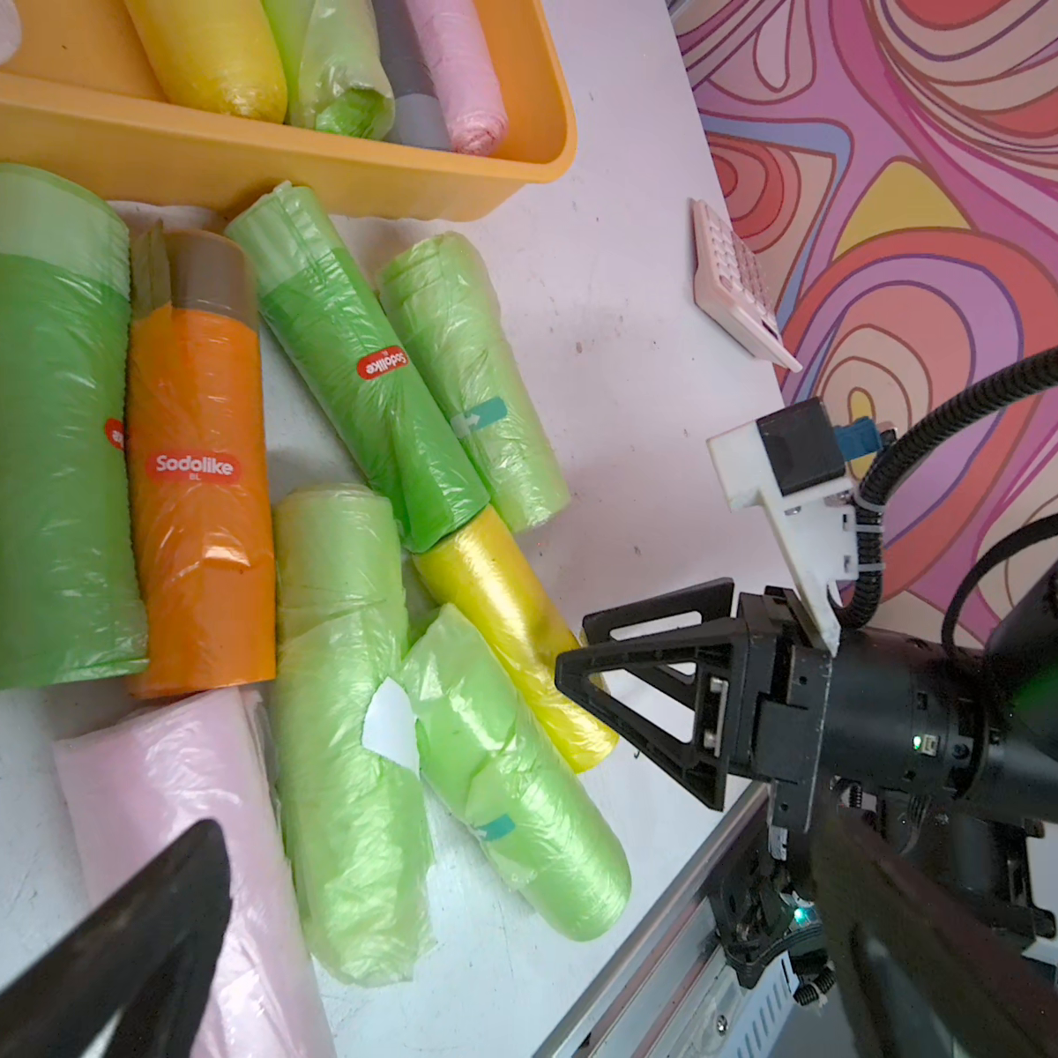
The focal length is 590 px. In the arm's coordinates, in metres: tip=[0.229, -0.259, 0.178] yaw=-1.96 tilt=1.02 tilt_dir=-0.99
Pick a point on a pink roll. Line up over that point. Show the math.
Pink roll: pixel (168, 769)
Going straight down, the gripper lands at: (247, 793)
Gap right in the picture: about -0.023 m
Gap up in the picture: about 0.008 m
Picture right, in the arm's axes = (cos(yaw), sin(yaw)) = (cos(-1.96), sin(-1.96)) = (-0.379, -0.925)
Picture up, in the arm's axes = (-sin(yaw), cos(yaw)) = (0.925, -0.379)
Move = gap right * picture right + gap up * picture up = -0.023 * (-0.379, -0.925) + 0.008 * (0.925, -0.379) = (0.016, 0.018) m
Target = tip + move = (0.229, -0.259) + (0.016, 0.018) = (0.245, -0.241) m
Distance to move = sqrt(0.016^2 + 0.018^2) = 0.024 m
Lined up to begin with (within 0.02 m)? 0.024 >= 0.02, so no
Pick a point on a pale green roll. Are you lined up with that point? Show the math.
Pale green roll: pixel (497, 773)
Going straight down, the gripper lands at: (247, 793)
Gap right in the picture: about 0.098 m
Gap up in the picture: about 0.000 m
Picture right, in the arm's axes = (cos(yaw), sin(yaw)) = (cos(-1.96), sin(-1.96)) = (-0.379, -0.925)
Picture up, in the arm's axes = (-sin(yaw), cos(yaw)) = (0.925, -0.379)
Move = gap right * picture right + gap up * picture up = 0.098 * (-0.379, -0.925) + 0.000 * (0.925, -0.379) = (-0.037, -0.091) m
Target = tip + move = (0.229, -0.259) + (-0.037, -0.091) = (0.192, -0.350) m
Distance to move = sqrt((-0.037)^2 + (-0.091)^2) = 0.098 m
Lined up (within 0.02 m)? 0.098 >= 0.02, so no
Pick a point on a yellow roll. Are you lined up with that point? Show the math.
Yellow roll: pixel (473, 570)
Going straight down, the gripper lands at: (247, 793)
Gap right in the picture: about 0.089 m
Gap up in the picture: about 0.079 m
Picture right, in the arm's axes = (cos(yaw), sin(yaw)) = (cos(-1.96), sin(-1.96)) = (-0.379, -0.925)
Picture up, in the arm's axes = (-sin(yaw), cos(yaw)) = (0.925, -0.379)
Move = gap right * picture right + gap up * picture up = 0.089 * (-0.379, -0.925) + 0.079 * (0.925, -0.379) = (0.039, -0.112) m
Target = tip + move = (0.229, -0.259) + (0.039, -0.112) = (0.268, -0.371) m
Distance to move = sqrt(0.039^2 + (-0.112)^2) = 0.119 m
Lined up (within 0.02 m)? 0.119 >= 0.02, so no
